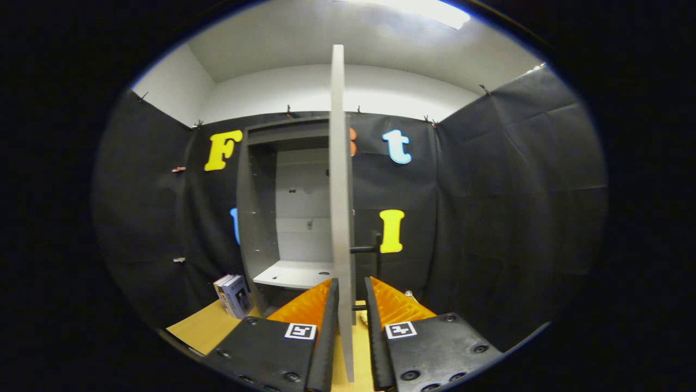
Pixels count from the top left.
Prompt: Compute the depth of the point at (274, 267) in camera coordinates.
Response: It's about 68.5 cm away.

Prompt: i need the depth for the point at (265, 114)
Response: The depth is 95.3 cm.

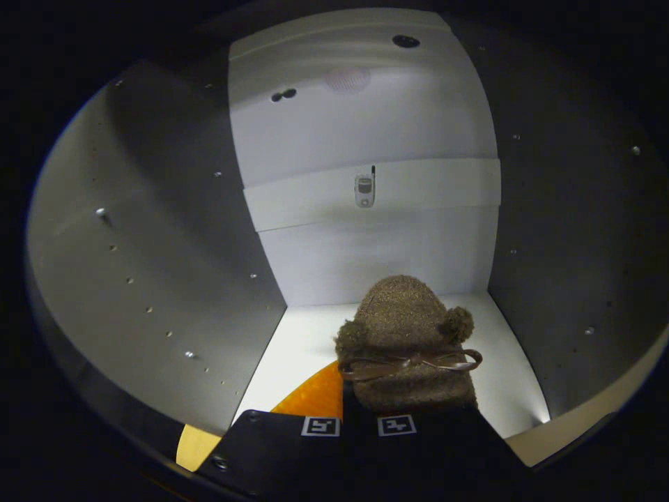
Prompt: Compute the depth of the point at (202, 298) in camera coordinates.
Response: It's about 21.2 cm away.

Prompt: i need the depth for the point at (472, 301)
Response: The depth is 29.8 cm.

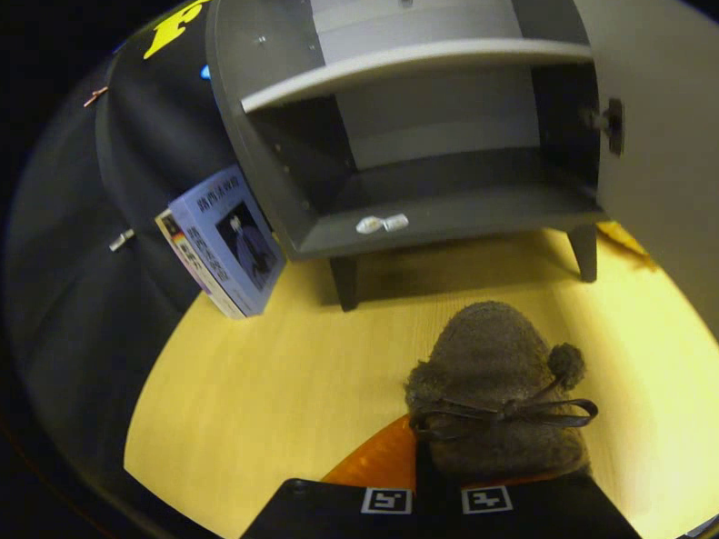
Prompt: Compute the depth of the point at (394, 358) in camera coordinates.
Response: It's about 31.6 cm away.

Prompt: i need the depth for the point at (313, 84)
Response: The depth is 21.9 cm.

